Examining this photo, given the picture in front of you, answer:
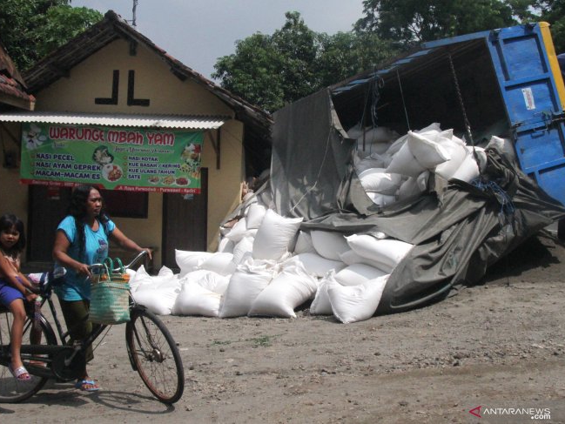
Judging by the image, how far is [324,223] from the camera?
745 cm

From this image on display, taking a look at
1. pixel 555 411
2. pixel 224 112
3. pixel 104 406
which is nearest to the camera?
pixel 555 411

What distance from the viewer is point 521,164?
7269 mm

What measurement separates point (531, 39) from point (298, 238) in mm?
3471

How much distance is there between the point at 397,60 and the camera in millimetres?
7881

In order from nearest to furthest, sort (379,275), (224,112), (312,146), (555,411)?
(555,411), (379,275), (312,146), (224,112)

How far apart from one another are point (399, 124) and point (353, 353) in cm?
594

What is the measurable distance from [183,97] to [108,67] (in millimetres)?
1399

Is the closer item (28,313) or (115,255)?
(28,313)

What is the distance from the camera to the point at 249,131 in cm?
1131

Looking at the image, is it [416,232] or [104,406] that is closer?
[104,406]

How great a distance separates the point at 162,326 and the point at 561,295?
4310 mm

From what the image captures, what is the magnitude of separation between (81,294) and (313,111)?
5.33 metres

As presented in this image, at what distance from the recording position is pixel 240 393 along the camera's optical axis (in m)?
4.20

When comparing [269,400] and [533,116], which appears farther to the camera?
[533,116]

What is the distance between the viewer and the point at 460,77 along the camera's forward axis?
30.2 ft

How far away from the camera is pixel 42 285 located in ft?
14.2

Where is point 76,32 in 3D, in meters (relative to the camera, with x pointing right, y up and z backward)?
(-4.88, 4.24, -15.68)

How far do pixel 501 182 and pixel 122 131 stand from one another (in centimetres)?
587

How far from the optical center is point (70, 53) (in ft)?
35.2

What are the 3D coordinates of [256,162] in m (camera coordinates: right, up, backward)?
(-0.49, 0.94, -12.57)

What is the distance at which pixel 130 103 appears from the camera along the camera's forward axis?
11.2m

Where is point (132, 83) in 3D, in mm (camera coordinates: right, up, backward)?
(-2525, 2173, -11193)
